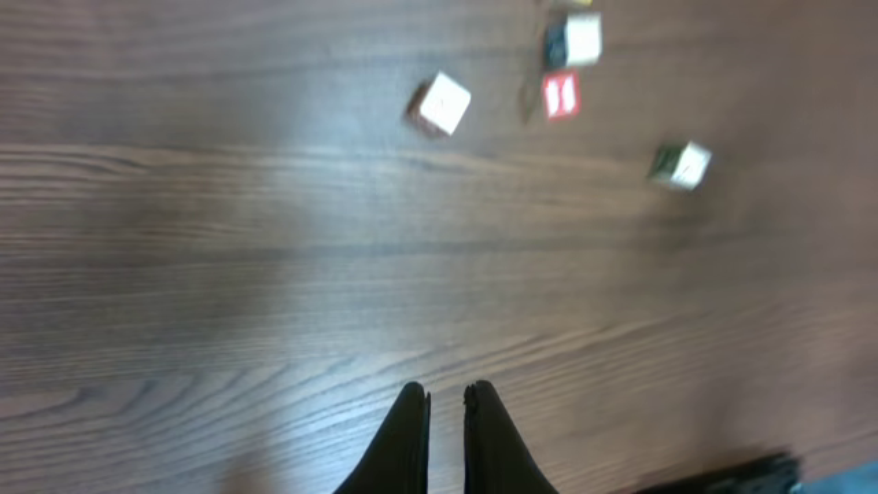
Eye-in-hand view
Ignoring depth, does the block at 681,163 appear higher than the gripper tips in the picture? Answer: Yes
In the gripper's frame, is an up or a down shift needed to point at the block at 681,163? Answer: Down
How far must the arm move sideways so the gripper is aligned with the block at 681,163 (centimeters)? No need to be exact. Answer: Right 22 cm
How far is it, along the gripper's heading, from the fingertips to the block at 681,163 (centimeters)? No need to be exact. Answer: About 32 cm
